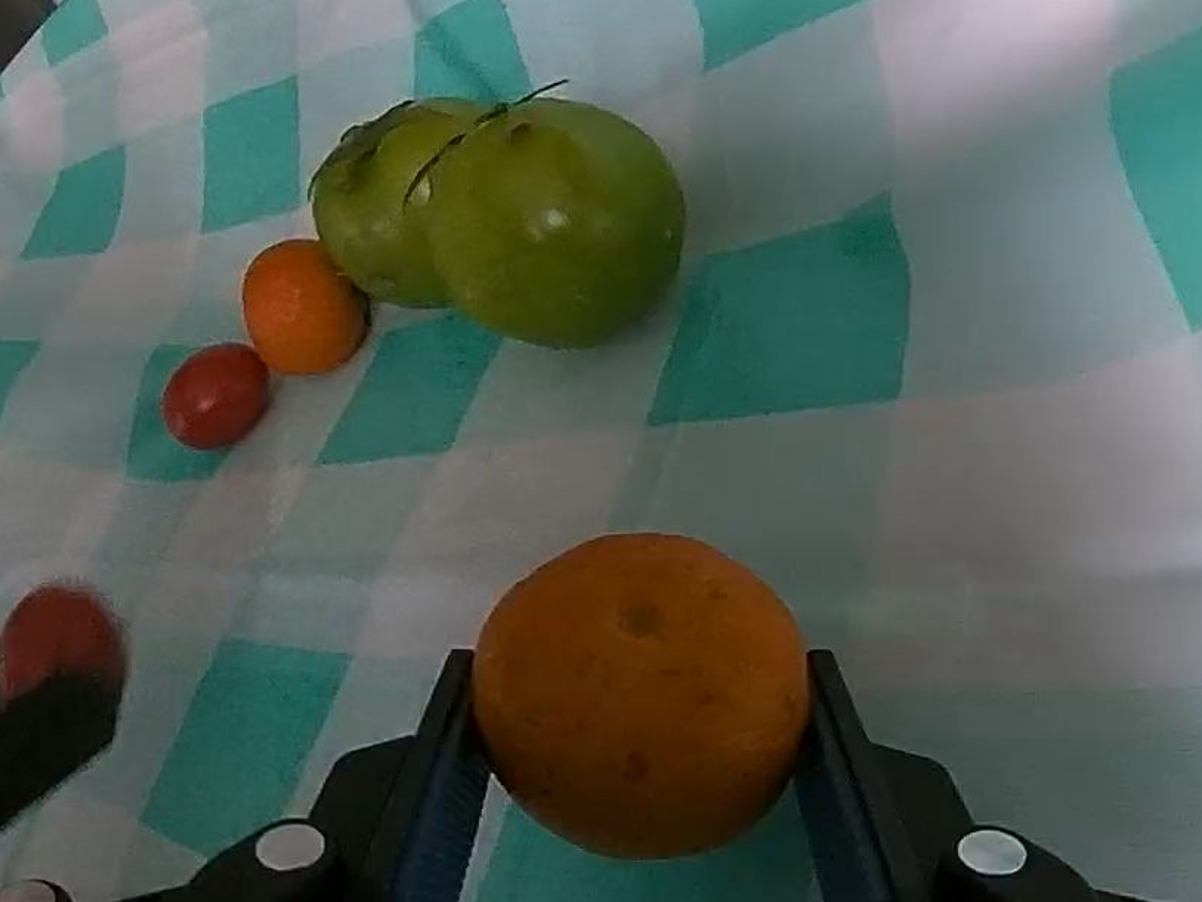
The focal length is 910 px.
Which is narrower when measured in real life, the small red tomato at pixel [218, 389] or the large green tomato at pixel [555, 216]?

The small red tomato

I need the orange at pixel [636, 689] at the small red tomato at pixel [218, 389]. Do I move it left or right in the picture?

Left

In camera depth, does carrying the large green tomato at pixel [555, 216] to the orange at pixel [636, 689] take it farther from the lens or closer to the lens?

Closer

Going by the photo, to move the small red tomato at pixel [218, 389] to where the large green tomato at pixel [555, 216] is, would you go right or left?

Right

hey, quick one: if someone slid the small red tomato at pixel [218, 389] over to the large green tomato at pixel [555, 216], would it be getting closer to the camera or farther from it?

Closer

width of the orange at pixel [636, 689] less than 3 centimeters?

No

